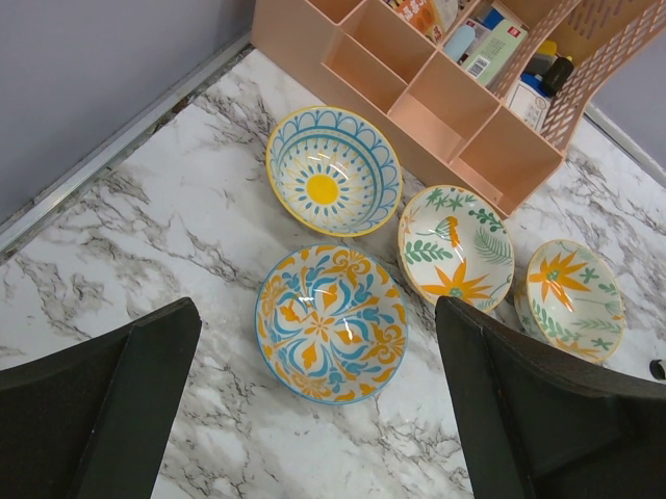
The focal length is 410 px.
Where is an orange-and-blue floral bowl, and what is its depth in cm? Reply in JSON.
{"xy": [329, 314], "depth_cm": 35.5}
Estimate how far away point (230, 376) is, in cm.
32.4
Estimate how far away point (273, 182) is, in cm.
32.4
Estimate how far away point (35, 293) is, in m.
0.297
